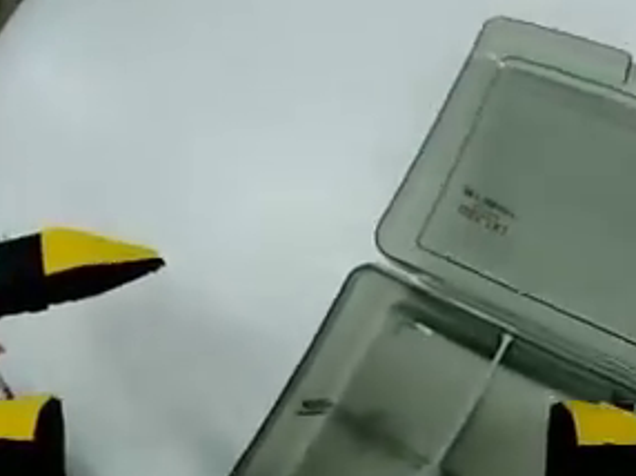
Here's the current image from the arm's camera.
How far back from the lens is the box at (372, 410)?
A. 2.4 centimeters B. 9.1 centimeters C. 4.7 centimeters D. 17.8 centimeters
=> D
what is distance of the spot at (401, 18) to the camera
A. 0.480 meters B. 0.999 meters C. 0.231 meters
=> C
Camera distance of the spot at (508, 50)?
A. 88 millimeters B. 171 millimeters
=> B
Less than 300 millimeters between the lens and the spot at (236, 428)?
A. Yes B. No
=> A
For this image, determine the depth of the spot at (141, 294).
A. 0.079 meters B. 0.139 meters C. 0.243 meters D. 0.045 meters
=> C
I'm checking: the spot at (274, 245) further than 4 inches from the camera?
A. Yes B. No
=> A
